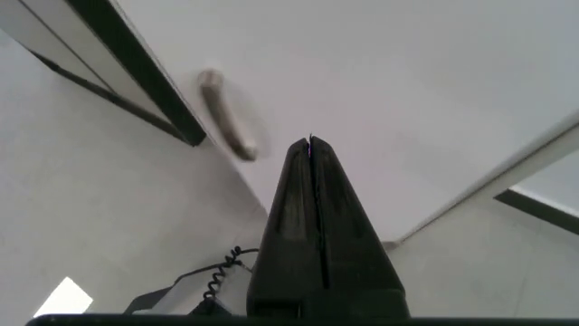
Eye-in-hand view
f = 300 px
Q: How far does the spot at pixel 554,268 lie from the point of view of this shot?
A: 78.1 centimeters.
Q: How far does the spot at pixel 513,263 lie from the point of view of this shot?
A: 80.0 centimeters.
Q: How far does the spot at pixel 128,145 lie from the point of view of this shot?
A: 112.6 centimeters.
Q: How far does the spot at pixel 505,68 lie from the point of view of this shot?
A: 20.7 centimeters.
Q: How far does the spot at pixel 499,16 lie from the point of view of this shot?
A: 18.5 centimeters.
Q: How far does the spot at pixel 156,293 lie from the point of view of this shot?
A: 88.9 centimeters.
